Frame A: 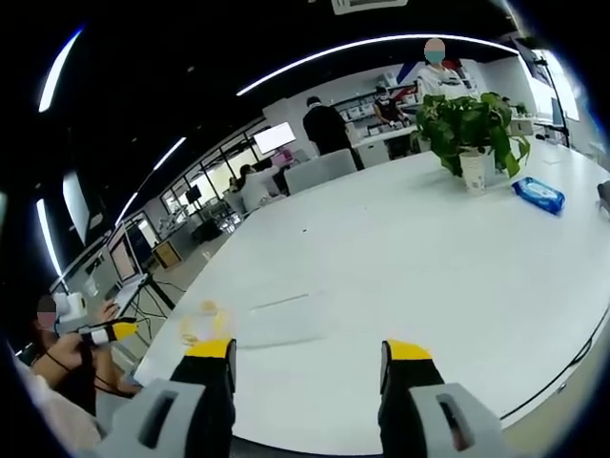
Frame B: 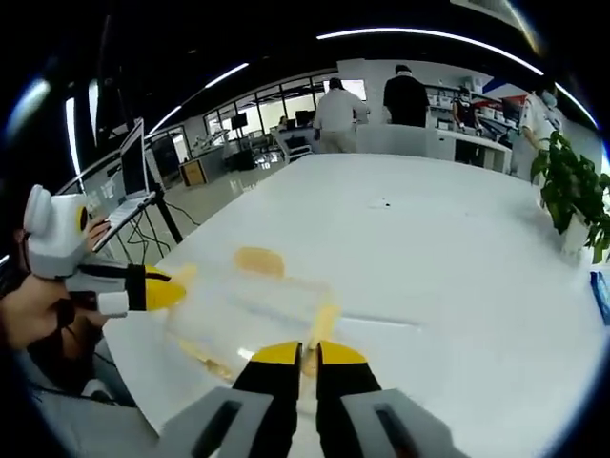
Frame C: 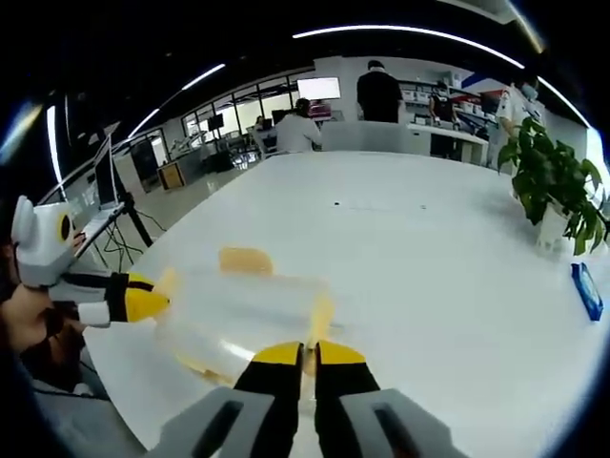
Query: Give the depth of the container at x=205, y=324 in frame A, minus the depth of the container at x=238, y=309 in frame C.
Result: 0.20 m
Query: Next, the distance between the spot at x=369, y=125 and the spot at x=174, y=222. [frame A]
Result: About 5.26 m
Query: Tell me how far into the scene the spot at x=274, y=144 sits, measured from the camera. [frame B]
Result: About 4.36 m
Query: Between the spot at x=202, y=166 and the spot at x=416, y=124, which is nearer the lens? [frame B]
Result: The spot at x=416, y=124
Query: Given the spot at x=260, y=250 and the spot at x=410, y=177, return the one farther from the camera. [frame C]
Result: The spot at x=410, y=177
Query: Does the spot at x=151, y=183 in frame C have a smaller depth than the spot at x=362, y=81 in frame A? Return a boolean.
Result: False
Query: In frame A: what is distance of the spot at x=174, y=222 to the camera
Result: About 4.31 m
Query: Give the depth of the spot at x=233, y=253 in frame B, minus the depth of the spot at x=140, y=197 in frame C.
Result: -3.76 m
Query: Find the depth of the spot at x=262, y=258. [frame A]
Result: About 0.62 m
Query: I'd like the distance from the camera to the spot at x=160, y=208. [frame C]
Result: About 2.83 m
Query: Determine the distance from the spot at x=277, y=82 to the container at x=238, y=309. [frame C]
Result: About 5.31 m
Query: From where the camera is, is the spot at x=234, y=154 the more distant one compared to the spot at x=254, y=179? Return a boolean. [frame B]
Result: True
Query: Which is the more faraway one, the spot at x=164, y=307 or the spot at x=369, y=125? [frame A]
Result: The spot at x=369, y=125
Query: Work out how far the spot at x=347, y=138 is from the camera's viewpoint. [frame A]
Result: About 1.87 m
